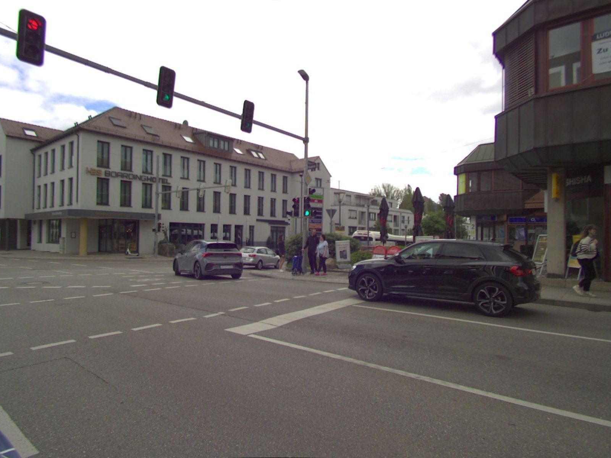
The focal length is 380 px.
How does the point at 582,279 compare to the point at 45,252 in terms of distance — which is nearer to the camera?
the point at 582,279

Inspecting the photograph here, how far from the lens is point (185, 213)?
39040mm

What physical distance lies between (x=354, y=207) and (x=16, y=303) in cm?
6347

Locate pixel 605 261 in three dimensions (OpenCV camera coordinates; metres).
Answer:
(8.05, 0.84, 10.88)

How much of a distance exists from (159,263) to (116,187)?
11.1 meters

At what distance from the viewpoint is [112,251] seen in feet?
110

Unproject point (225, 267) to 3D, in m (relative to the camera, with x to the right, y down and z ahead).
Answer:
(-2.90, 1.36, 13.65)

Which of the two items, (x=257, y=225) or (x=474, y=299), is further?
(x=257, y=225)

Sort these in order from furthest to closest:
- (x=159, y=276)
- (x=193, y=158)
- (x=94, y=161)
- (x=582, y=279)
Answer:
1. (x=193, y=158)
2. (x=94, y=161)
3. (x=159, y=276)
4. (x=582, y=279)

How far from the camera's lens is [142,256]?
3335 cm

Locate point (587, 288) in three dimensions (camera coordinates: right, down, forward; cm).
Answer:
(664, 137, 953)

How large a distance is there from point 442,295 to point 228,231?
3802 centimetres

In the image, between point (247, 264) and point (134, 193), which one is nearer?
point (247, 264)

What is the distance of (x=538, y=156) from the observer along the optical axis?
10622 millimetres

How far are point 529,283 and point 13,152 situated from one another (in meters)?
46.2

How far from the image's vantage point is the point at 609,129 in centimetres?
951

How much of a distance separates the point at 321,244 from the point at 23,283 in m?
10.3

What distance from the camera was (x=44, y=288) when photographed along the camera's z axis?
10321 mm

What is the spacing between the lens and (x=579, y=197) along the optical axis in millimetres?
11540

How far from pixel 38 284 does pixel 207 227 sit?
3004cm

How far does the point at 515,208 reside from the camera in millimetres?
30772

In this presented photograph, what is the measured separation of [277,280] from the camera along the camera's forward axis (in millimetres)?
14019

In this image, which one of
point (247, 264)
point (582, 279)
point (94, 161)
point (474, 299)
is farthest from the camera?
point (94, 161)
